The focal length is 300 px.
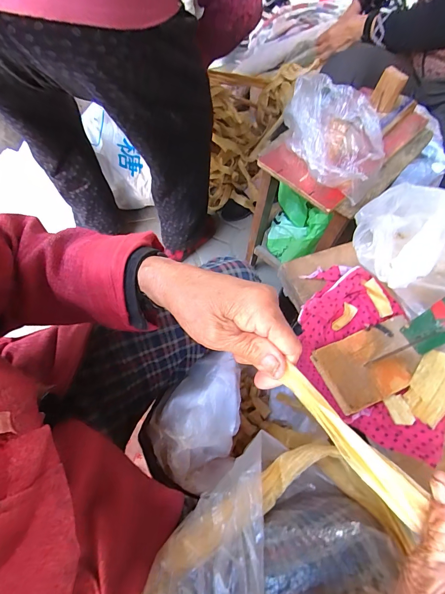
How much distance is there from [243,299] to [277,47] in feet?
4.215

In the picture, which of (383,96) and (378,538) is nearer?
(378,538)

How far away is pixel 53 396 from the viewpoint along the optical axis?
339mm

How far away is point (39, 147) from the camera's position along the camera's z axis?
1.974 feet

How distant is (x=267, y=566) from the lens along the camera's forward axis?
27.9 cm

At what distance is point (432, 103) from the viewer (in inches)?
33.78

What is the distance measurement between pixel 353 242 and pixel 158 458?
40.8 cm

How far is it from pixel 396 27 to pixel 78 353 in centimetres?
102.1

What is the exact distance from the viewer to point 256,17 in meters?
0.555

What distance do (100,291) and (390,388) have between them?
1.081 feet

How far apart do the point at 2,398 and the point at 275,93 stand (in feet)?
3.938

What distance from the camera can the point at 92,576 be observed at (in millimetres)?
298

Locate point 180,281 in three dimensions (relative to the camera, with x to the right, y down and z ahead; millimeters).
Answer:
(-31, -12, 228)

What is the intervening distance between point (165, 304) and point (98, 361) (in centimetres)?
20.3

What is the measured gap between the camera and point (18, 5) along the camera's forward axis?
0.975 feet

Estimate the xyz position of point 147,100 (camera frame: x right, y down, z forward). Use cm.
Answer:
(-10.8, -28.3, 43.8)

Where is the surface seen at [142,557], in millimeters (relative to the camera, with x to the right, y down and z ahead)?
(-80, 262, 306)

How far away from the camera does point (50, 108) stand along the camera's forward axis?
20.68 inches

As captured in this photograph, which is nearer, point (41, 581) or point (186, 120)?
point (41, 581)

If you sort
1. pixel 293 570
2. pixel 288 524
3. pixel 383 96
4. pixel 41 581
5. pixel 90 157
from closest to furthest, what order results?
1. pixel 41 581
2. pixel 293 570
3. pixel 288 524
4. pixel 383 96
5. pixel 90 157

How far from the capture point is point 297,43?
1033mm

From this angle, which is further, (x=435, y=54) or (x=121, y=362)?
(x=435, y=54)

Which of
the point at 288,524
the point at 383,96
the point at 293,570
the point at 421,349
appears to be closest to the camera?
the point at 293,570
